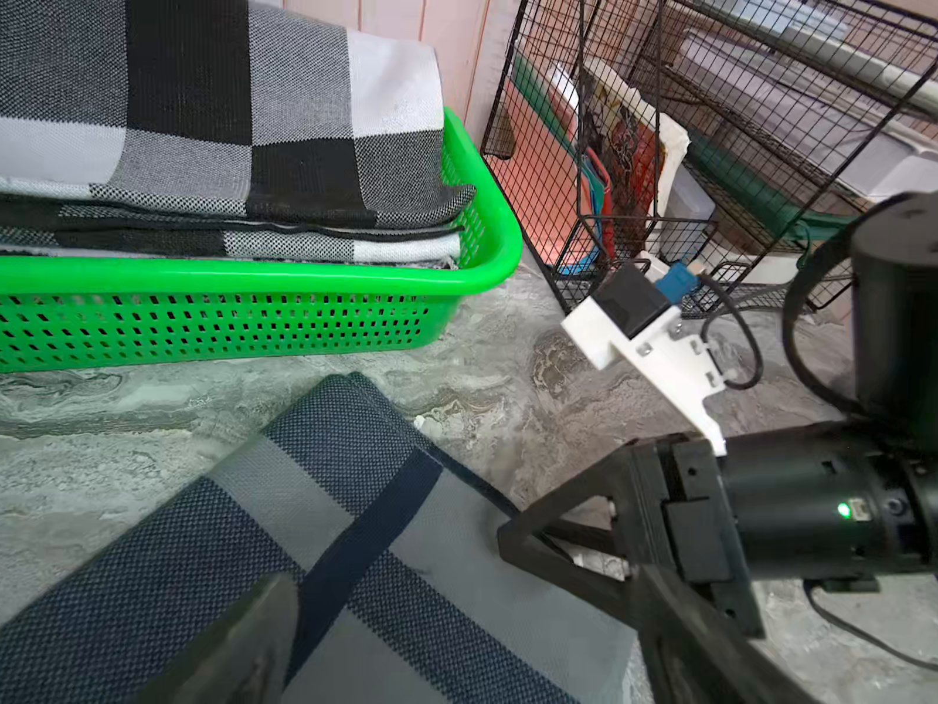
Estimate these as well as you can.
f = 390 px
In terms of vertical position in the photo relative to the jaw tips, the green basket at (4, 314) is further up.
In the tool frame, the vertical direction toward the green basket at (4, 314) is up.
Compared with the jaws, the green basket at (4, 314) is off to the left.
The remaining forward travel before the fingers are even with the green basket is 10.4 cm.
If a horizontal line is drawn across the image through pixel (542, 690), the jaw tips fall above it.
